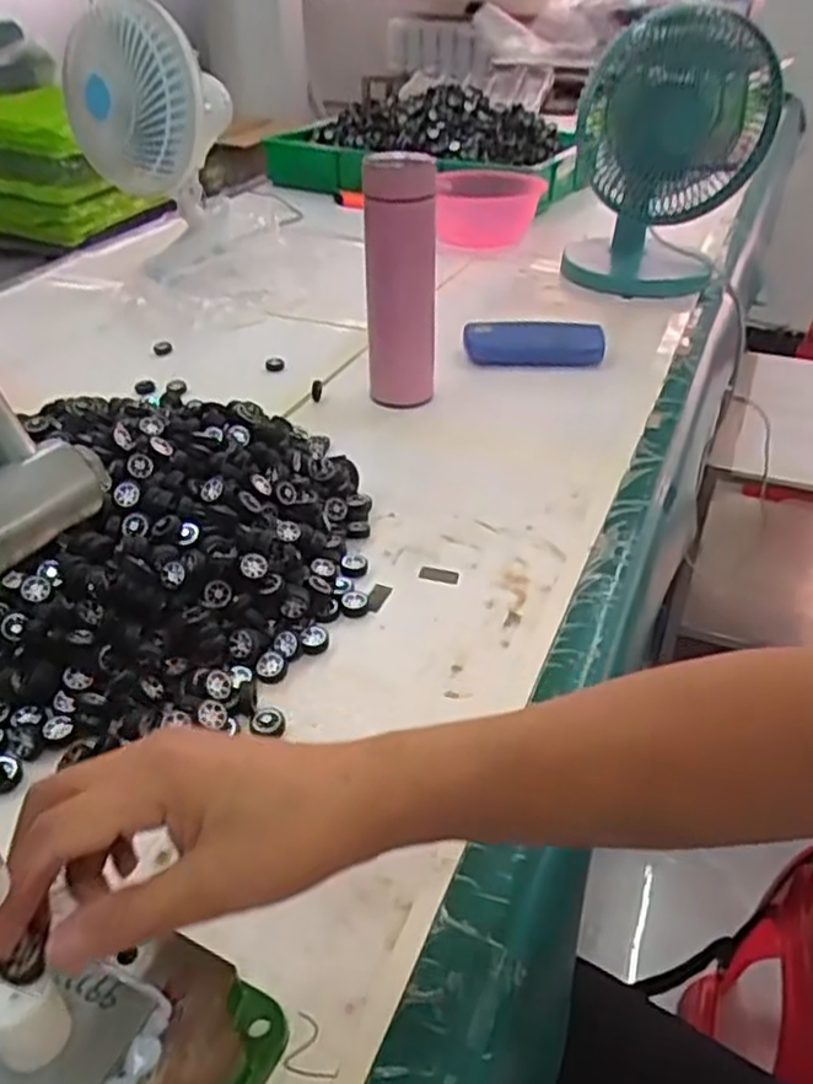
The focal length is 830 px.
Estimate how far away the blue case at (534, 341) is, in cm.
89.0
